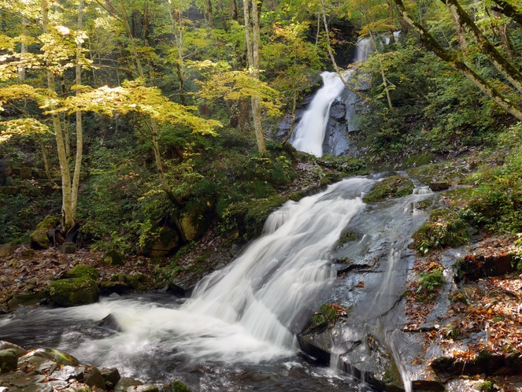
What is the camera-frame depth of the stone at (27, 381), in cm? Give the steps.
Edge pixels: (10, 383), (44, 375)
True size across the view: about 39.0 cm
Size in pixels = sqrt((44 - 10)^2 + (383 - 375)^2) = 35 px
Focal length: about 310 px
Distance = focal length * true size / size in pixels = 310 * 39.0 / 35 = 345.4 cm
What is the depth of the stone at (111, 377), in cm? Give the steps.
Edge pixels: (98, 368), (120, 377)
True size across the view: about 34.0 cm
Size in pixels = sqrt((120 - 98)^2 + (377 - 368)^2) = 24 px
Distance = focal length * true size / size in pixels = 310 * 34.0 / 24 = 439.2 cm
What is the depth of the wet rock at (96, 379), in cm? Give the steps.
Edge pixels: (93, 366), (93, 387)
True size across the view: about 27.1 cm
Size in pixels = 387 - 366 = 21 px
Distance = focal length * true size / size in pixels = 310 * 27.1 / 21 = 400.0 cm
